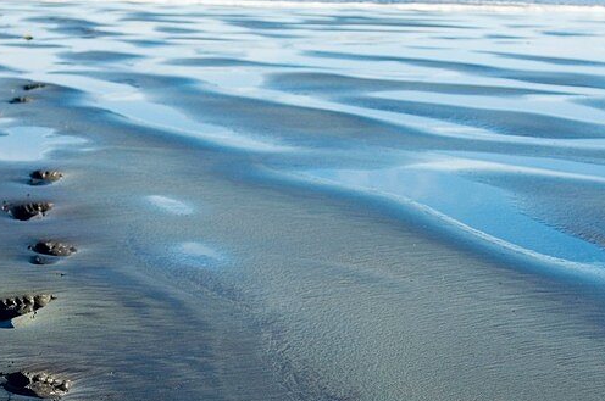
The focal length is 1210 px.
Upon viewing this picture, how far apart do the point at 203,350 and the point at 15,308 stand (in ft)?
1.90

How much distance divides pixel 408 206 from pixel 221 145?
4.67ft

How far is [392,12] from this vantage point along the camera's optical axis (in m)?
13.3

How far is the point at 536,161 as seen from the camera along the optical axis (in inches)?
205

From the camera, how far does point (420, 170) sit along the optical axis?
502 centimetres

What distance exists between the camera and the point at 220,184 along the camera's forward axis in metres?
4.70

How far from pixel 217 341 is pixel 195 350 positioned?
8 centimetres

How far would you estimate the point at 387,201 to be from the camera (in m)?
4.40

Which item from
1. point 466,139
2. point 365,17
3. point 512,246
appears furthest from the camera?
point 365,17

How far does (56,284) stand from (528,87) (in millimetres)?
4689

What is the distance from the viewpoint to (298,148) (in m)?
5.50

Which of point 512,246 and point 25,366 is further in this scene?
point 512,246

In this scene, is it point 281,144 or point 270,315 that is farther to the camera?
point 281,144

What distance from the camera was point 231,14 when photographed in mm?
13293

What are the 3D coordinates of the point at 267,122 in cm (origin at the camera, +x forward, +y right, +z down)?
(615, -18, -39)

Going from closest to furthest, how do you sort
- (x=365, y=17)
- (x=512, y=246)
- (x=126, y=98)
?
(x=512, y=246)
(x=126, y=98)
(x=365, y=17)

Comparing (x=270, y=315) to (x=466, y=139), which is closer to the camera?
(x=270, y=315)

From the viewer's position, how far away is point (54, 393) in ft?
8.19

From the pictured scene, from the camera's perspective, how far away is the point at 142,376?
8.52ft

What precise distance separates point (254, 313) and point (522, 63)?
578 centimetres

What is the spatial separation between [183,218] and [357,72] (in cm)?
414

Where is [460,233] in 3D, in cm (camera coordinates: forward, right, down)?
(395, 51, 11)

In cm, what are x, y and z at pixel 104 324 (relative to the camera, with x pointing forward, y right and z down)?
(291, -48, 30)
